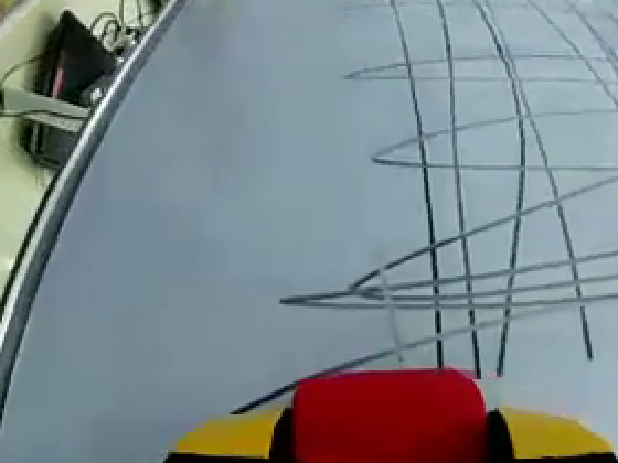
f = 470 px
Looking through the camera, the spot at pixel x=7, y=188 is about 40 inches away.
Relative to the camera, the spot at pixel x=583, y=214 sits at a depth of 6 inches.
Checking the spot at pixel x=327, y=252 against the spot at pixel x=76, y=210, the farther from the camera turns out to be the spot at pixel x=76, y=210.
Out of the whiteboard at pixel x=292, y=203 and the spot at pixel x=497, y=60, the one further from the camera is the spot at pixel x=497, y=60.
Going straight from the whiteboard at pixel x=292, y=203 to the spot at pixel x=497, y=60 covers 6 inches.
The depth of the spot at pixel x=32, y=437 is 5 inches.
